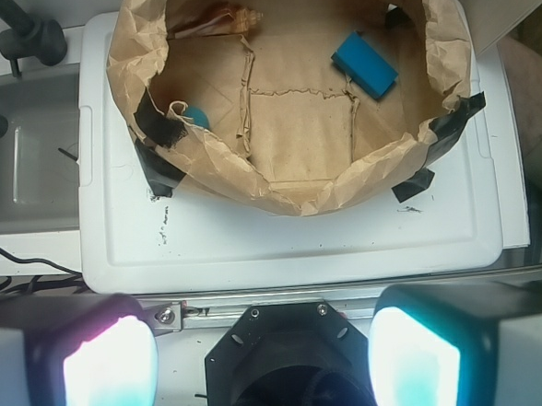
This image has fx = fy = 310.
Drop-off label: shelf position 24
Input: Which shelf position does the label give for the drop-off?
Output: The label gives shelf position 24.
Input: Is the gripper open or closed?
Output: The gripper is open, with its two fingers wide apart.
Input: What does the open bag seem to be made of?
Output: It seems to be made of brown paper.
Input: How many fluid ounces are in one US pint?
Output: 16 fluid ounces
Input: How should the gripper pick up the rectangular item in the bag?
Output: Reach in from above and grip it gently across its narrower sides, keeping clear of the bag's rim.
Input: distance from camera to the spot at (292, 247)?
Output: 305 millimetres
